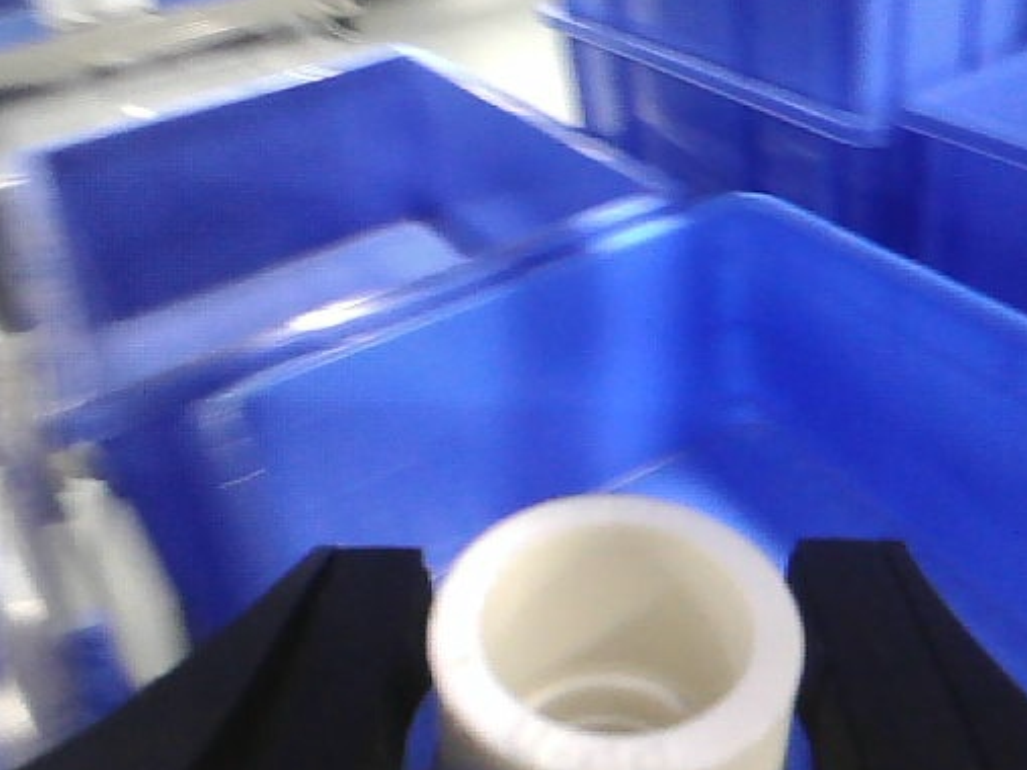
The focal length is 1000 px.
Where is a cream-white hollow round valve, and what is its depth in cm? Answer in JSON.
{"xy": [618, 661], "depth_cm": 12.0}
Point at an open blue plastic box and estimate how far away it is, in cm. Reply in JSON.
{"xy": [981, 428], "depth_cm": 46.8}
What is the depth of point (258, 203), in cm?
90.6
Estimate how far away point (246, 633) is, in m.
0.094
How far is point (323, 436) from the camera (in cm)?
48.6
